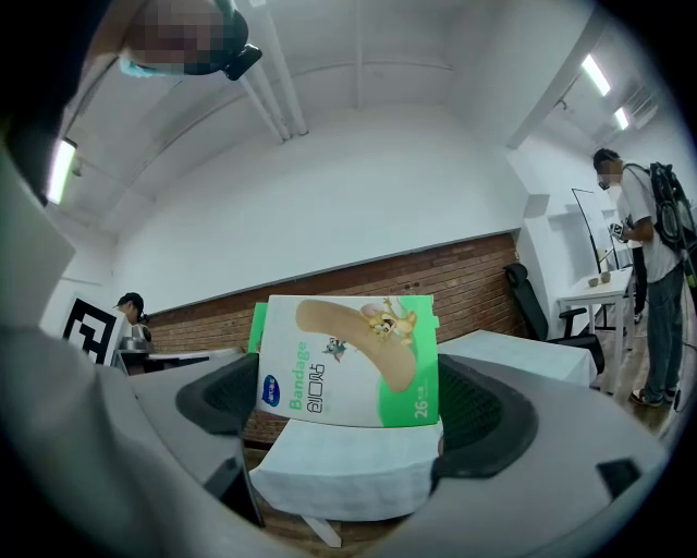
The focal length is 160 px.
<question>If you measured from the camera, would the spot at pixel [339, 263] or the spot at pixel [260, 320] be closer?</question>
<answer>the spot at pixel [260, 320]</answer>
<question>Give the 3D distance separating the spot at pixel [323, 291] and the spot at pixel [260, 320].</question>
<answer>40.8 inches</answer>
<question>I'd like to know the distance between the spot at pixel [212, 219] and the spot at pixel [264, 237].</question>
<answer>24.9 inches</answer>
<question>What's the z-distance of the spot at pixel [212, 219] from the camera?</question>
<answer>45.6 inches</answer>
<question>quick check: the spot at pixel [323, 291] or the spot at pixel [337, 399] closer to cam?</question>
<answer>the spot at pixel [337, 399]</answer>
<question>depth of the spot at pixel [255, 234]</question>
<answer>42.8 inches</answer>
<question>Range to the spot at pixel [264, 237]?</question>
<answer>42.4 inches</answer>
